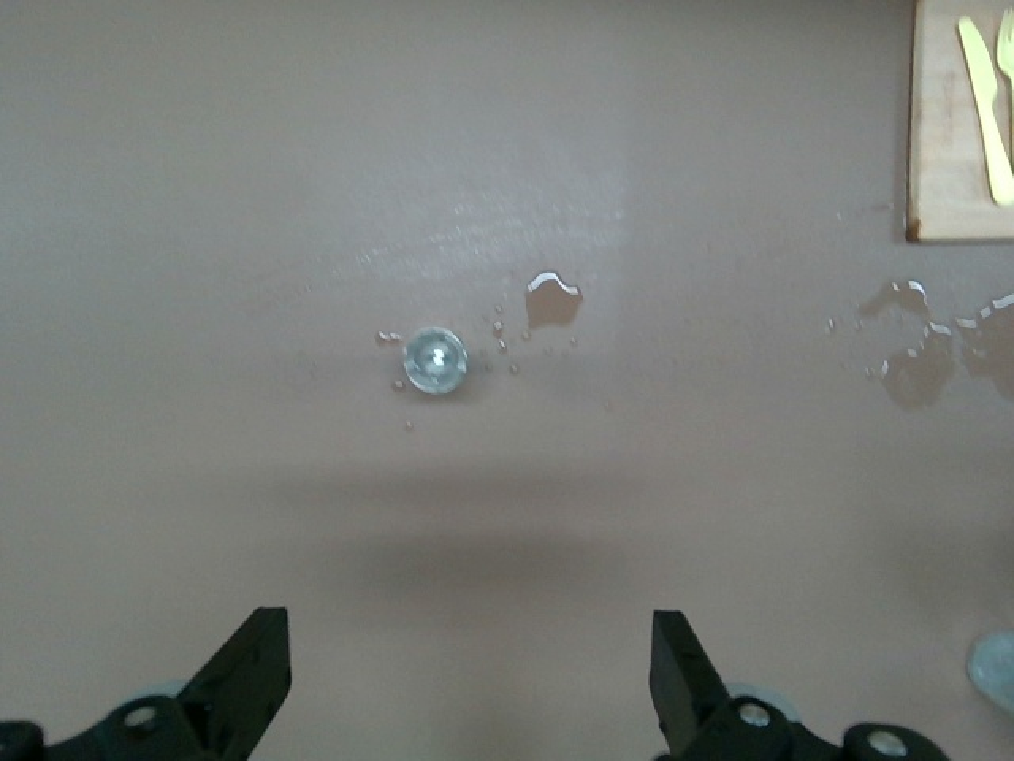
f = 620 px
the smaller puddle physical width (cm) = 5
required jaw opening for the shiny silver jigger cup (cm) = 6
